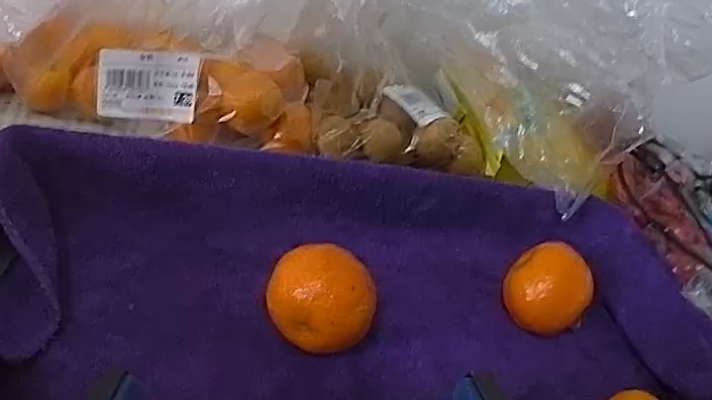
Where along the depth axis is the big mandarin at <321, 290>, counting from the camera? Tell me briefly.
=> 0.216 m.
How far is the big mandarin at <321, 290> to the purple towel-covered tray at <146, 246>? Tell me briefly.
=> 0.081 m
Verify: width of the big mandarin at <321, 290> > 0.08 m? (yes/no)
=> no
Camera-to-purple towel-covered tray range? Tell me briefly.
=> Somewhere near 0.251 m.
